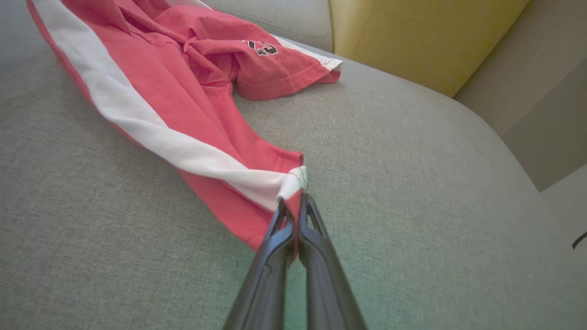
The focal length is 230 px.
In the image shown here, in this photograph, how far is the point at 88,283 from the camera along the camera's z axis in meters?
0.118

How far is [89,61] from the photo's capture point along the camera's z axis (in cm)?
15.7

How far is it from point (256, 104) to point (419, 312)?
0.224 metres

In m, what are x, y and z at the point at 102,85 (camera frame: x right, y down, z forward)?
(-0.133, -0.068, 0.151)

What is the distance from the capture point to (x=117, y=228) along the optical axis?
134 millimetres

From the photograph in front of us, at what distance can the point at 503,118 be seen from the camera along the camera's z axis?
431 millimetres

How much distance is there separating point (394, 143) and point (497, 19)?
421 millimetres

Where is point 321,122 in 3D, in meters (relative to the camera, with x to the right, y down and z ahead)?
(0.029, -0.066, 0.244)

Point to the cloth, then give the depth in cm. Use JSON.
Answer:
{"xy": [183, 110], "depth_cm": 15.9}

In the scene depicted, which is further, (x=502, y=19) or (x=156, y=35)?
(x=502, y=19)

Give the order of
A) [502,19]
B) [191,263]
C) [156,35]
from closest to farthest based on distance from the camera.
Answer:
1. [191,263]
2. [156,35]
3. [502,19]

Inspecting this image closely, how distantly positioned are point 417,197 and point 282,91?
0.577 feet

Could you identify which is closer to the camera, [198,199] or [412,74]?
[198,199]

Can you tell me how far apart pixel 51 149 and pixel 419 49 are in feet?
1.972

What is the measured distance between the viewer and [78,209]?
0.437ft

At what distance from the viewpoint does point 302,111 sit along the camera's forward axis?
0.247 metres

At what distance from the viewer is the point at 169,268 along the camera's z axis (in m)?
0.131

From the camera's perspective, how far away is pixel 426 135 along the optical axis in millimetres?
296
